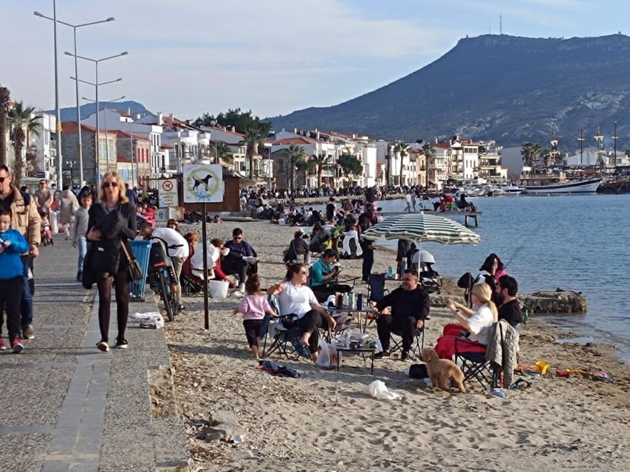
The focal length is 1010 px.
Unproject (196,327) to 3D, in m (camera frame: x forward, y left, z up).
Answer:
(13.29, 1.56, -1.20)

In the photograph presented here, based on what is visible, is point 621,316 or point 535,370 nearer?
point 535,370

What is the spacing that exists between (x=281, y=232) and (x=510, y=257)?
11348mm

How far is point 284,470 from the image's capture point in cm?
664

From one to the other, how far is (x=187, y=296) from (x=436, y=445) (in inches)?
342

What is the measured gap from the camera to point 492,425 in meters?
9.55

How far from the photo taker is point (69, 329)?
34.1ft

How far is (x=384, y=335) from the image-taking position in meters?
12.4

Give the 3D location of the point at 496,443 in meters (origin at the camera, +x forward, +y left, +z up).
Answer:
(8.85, -1.59, -1.82)

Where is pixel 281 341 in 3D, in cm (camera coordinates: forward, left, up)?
(1178, 39, -122)

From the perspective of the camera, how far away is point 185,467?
571 centimetres

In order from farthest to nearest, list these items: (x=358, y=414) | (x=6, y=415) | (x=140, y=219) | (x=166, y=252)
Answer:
1. (x=140, y=219)
2. (x=166, y=252)
3. (x=358, y=414)
4. (x=6, y=415)

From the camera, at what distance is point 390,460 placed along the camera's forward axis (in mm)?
7385

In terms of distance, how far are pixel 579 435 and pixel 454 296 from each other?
13.2 m

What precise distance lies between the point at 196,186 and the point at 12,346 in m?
3.26

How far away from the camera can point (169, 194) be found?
31017 millimetres

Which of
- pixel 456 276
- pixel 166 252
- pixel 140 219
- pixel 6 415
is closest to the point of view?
pixel 6 415

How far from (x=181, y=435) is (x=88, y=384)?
1.63 m

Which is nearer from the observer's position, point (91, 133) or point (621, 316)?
point (621, 316)

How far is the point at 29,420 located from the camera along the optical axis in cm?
648

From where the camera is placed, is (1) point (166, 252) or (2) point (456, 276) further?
(2) point (456, 276)

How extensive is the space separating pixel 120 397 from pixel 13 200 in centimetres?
261

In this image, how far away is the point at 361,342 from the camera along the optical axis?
11690 millimetres
